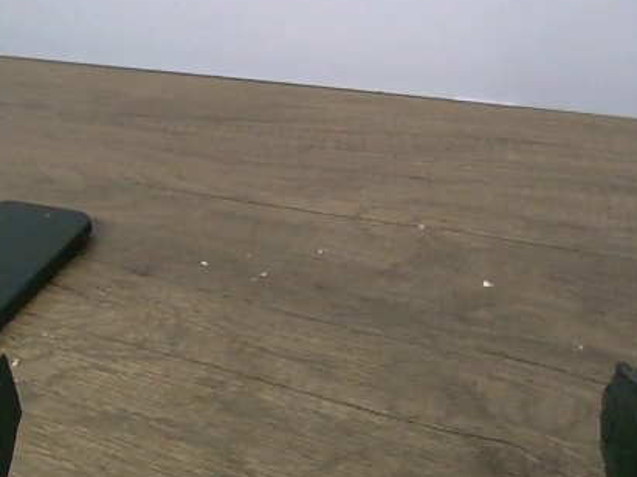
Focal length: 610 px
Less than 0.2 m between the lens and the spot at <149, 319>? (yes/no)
No.

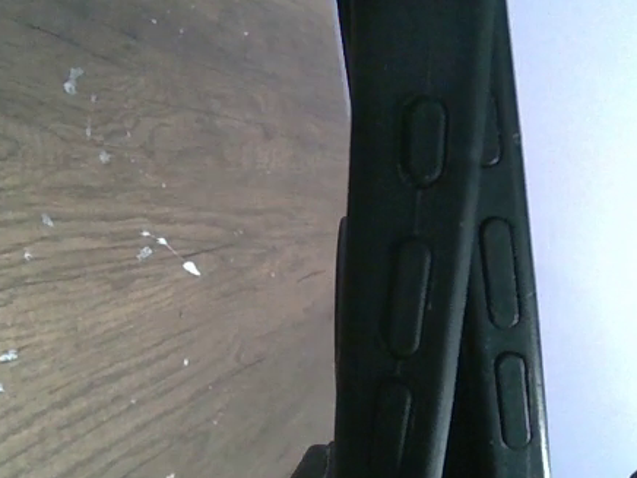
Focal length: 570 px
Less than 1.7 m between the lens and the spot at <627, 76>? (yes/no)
Yes.

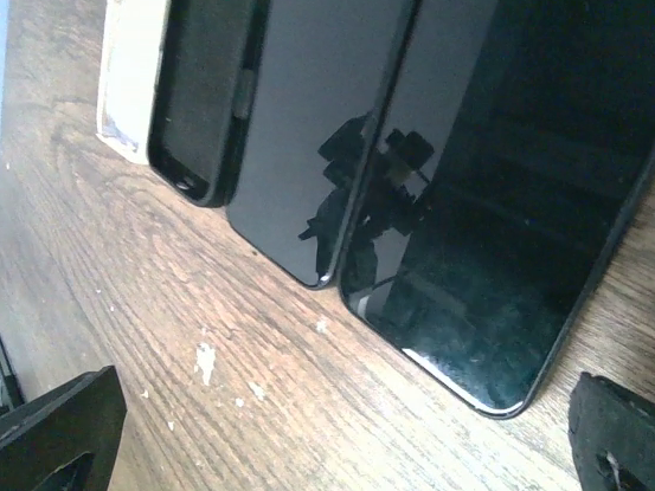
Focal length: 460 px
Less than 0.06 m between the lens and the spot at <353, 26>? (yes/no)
No.

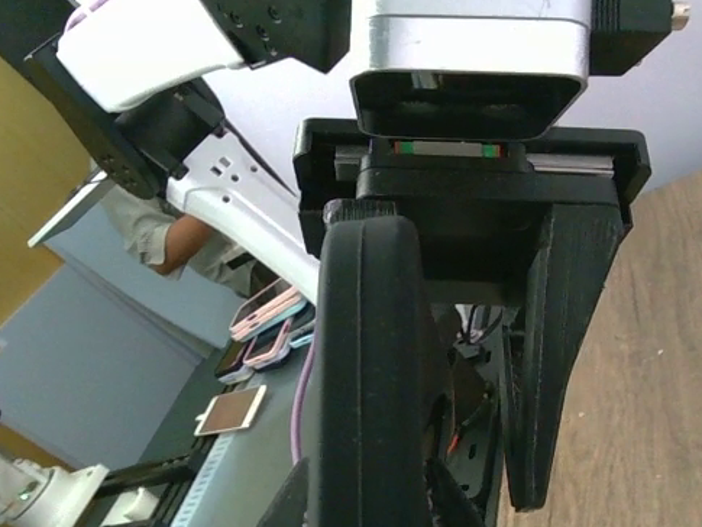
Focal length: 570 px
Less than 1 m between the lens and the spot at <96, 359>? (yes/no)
No.

